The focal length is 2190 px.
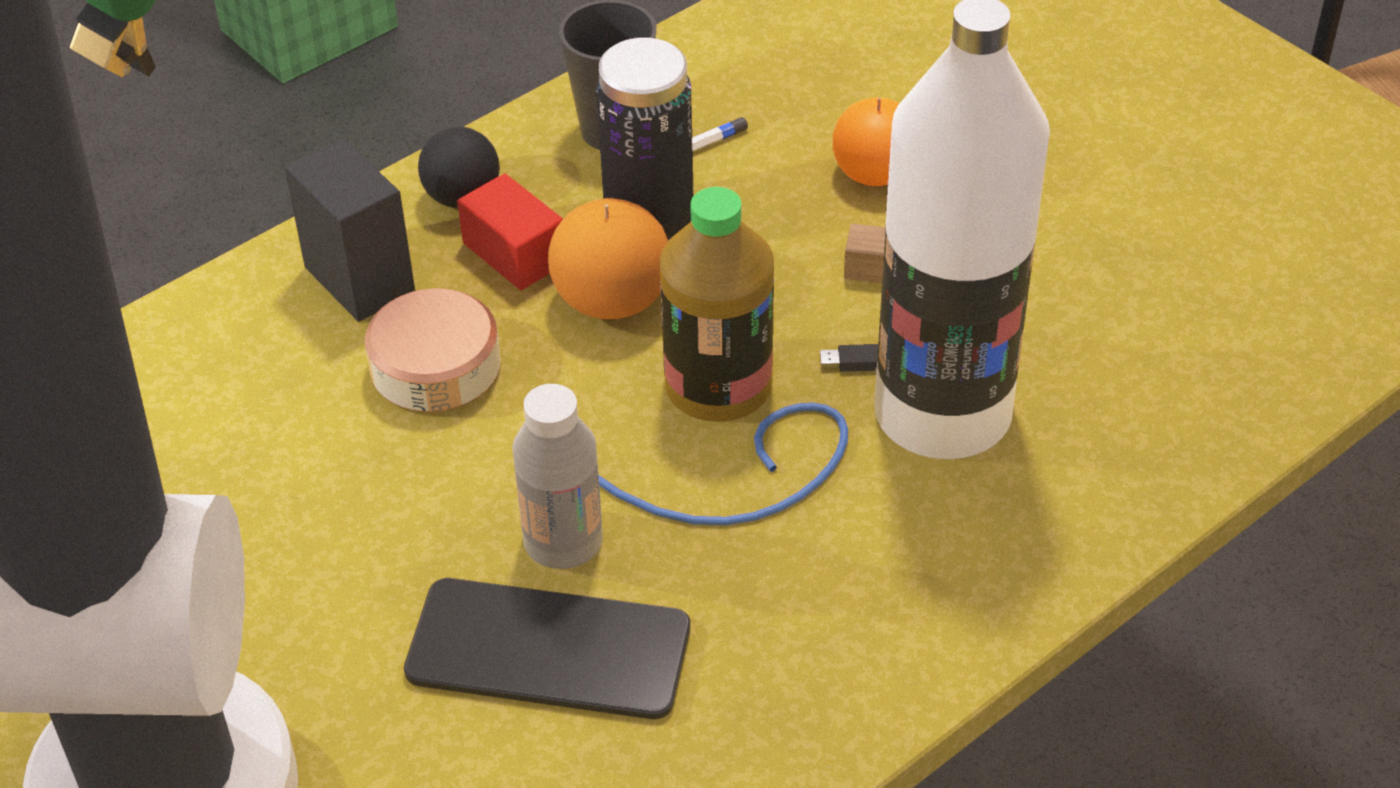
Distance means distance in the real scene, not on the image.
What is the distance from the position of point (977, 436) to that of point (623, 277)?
248mm

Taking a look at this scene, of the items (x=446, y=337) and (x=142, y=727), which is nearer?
(x=142, y=727)

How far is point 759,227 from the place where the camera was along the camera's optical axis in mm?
1517

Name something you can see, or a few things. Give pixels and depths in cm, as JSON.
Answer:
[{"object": "block", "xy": [864, 253], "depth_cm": 146.0}, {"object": "phone", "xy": [549, 648], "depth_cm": 126.4}]

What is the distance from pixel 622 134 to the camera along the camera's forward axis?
1425mm

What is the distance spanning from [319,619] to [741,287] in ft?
1.046

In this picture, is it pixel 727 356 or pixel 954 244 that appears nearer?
pixel 954 244

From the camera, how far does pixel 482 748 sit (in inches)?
48.33

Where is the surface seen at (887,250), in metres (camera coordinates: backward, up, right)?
(-1.287, 0.084, 0.110)

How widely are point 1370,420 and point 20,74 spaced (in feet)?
2.949

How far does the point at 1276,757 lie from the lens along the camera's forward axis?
208.8cm

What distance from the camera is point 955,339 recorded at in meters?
1.291

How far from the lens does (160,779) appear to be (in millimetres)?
1125

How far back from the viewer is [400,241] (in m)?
1.439

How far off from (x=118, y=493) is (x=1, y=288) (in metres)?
0.131

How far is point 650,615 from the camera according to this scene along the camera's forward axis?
1279mm

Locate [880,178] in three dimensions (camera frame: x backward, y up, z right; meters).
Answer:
(-1.518, 0.149, 0.125)

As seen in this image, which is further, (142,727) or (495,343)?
(495,343)
